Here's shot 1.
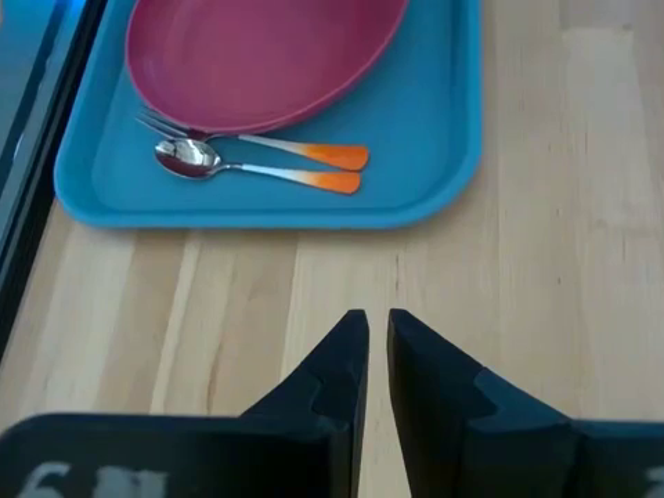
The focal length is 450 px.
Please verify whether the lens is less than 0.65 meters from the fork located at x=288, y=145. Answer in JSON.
{"estimate": true}
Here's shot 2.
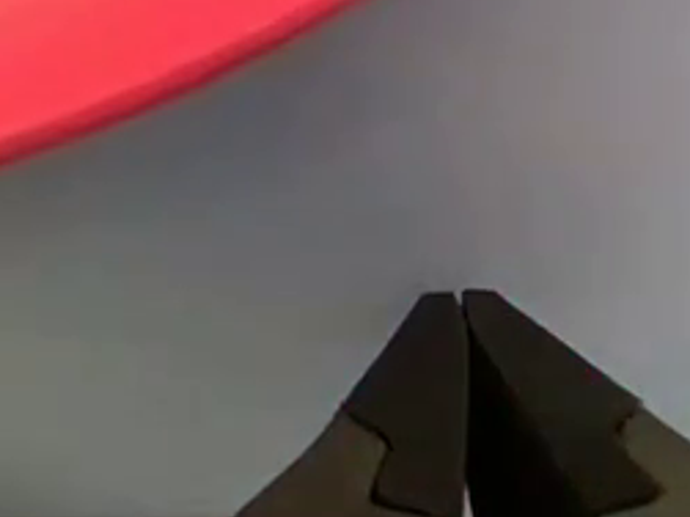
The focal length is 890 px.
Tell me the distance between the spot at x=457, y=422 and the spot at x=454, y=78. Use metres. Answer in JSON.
{"estimate_m": 0.053}
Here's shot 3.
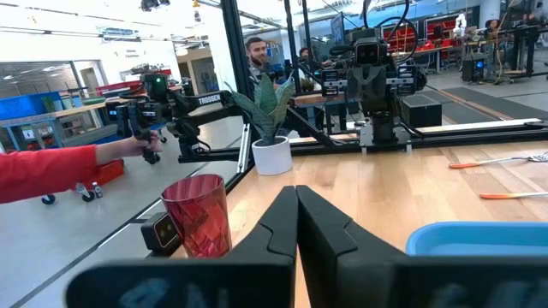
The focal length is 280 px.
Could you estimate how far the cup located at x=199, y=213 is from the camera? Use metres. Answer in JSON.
{"estimate_m": 0.366}
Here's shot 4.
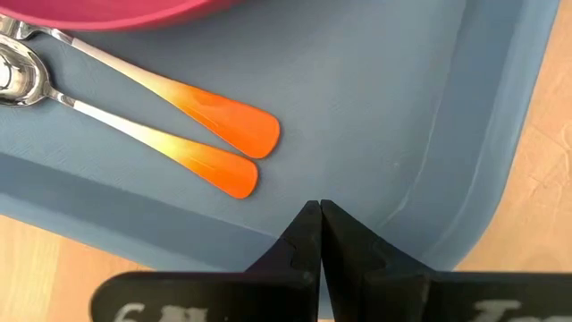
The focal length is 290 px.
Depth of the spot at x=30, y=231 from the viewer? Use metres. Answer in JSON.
{"estimate_m": 0.157}
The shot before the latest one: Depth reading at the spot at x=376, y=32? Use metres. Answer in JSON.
{"estimate_m": 0.605}
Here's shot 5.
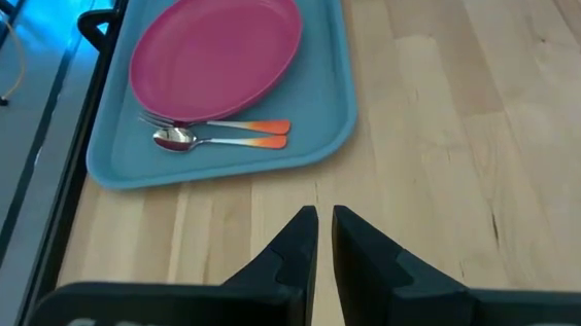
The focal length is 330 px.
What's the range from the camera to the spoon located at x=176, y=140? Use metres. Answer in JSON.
{"estimate_m": 0.416}
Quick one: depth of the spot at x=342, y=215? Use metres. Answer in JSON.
{"estimate_m": 0.096}
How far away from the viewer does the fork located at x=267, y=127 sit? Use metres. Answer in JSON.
{"estimate_m": 0.410}
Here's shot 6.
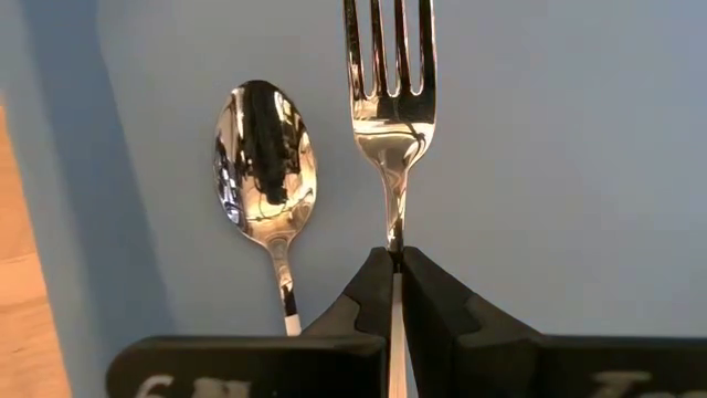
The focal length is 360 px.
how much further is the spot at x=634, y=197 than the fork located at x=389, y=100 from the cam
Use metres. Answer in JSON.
{"estimate_m": 0.077}
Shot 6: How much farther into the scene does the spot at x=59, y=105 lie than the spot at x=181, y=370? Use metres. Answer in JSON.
{"estimate_m": 0.080}
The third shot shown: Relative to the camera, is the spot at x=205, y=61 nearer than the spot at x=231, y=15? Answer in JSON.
{"estimate": false}
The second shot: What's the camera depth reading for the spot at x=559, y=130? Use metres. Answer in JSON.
{"estimate_m": 0.111}
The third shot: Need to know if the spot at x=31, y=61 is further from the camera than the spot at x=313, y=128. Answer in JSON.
{"estimate": true}
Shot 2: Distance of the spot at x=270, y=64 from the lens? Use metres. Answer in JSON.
{"estimate_m": 0.106}
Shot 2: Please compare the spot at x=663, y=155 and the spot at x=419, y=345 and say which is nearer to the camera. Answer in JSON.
{"estimate": "spot at x=419, y=345"}
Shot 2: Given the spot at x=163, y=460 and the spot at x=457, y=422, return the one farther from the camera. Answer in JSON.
{"estimate": "spot at x=163, y=460"}
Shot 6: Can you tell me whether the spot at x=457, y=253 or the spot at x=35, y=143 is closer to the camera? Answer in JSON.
{"estimate": "spot at x=35, y=143"}
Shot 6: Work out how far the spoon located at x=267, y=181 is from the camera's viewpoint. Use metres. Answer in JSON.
{"estimate_m": 0.120}
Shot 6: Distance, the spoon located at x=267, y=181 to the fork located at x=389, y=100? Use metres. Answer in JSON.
{"estimate_m": 0.048}
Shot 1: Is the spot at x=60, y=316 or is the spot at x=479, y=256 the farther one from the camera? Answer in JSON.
{"estimate": "spot at x=60, y=316"}
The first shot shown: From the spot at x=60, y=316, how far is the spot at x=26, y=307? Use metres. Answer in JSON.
{"estimate_m": 0.035}
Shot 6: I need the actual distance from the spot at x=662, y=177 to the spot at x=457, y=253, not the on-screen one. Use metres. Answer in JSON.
{"estimate_m": 0.135}
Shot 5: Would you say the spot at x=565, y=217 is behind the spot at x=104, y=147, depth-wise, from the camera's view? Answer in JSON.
{"estimate": false}
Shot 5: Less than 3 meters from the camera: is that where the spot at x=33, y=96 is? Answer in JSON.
{"estimate": true}
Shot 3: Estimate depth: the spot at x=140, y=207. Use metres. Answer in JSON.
{"estimate_m": 3.043}
